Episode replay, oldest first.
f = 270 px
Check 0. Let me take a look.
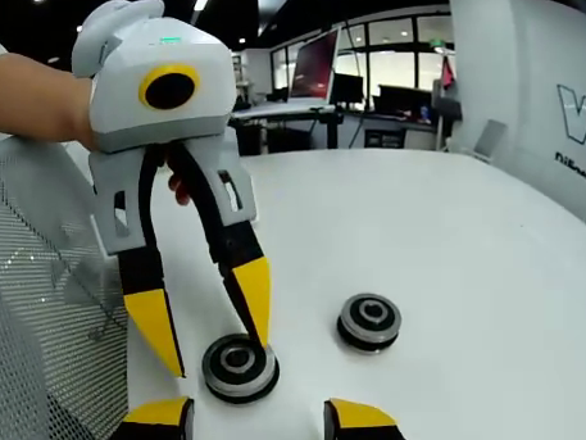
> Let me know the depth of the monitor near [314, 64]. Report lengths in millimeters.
about 715mm
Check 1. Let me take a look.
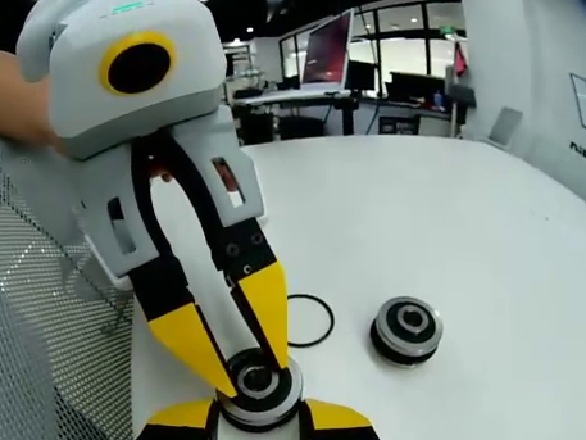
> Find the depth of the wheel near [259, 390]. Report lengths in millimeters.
about 103mm
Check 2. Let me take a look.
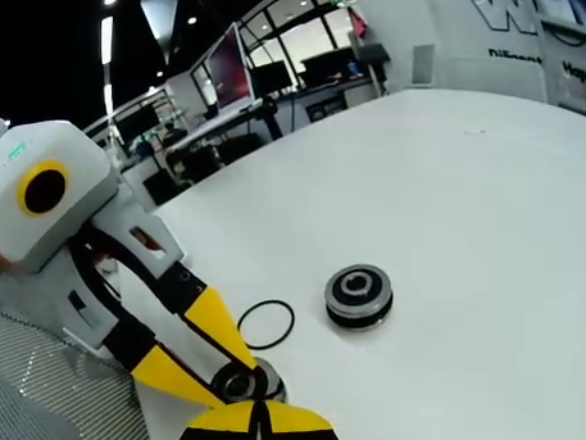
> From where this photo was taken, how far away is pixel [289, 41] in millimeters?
about 3267mm
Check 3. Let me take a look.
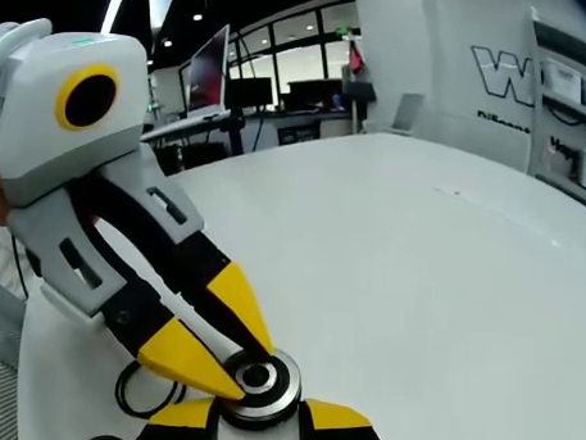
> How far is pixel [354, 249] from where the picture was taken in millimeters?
about 247mm
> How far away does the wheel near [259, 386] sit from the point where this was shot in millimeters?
about 104mm
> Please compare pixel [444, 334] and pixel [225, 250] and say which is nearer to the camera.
pixel [444, 334]
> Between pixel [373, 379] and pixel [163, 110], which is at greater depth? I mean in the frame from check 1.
pixel [373, 379]
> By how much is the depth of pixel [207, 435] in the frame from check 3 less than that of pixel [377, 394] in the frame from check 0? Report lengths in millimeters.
65mm
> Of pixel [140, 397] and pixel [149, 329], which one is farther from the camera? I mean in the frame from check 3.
pixel [140, 397]
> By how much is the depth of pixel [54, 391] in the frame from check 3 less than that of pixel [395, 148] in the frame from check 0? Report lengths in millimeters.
1919mm
